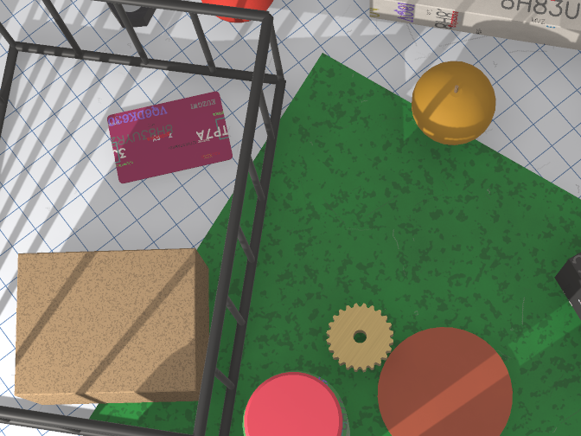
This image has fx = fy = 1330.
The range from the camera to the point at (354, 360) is 37 inches.
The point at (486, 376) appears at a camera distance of 37 inches.
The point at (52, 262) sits 35 inches from the camera.
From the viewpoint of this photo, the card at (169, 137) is 39 inches away.
